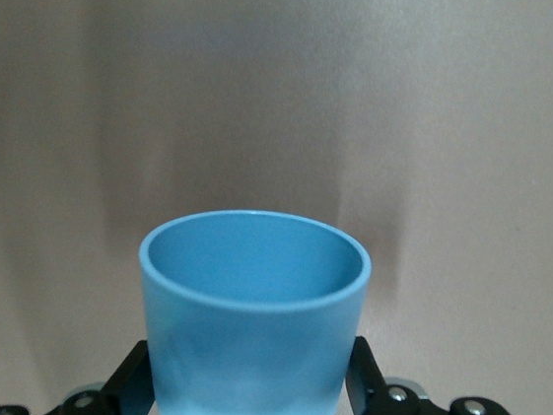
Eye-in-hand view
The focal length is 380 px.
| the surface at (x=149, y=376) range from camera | 6 in |
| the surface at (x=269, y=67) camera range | 7 in |
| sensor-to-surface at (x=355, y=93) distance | 7 in |
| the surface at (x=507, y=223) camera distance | 7 in |
